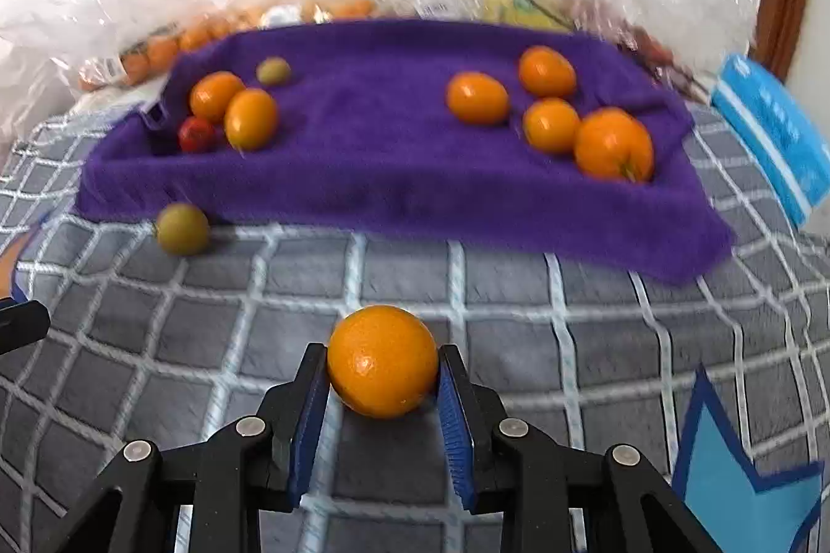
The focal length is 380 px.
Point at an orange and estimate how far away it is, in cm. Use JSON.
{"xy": [383, 360], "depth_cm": 10.2}
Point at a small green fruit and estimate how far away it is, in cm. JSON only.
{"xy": [274, 70], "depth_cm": 25.8}
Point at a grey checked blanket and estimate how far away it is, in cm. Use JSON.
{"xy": [188, 332], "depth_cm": 14.5}
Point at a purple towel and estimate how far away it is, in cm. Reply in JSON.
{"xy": [375, 159], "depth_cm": 14.9}
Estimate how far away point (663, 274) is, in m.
0.140
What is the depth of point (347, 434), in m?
0.118
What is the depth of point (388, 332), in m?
0.107
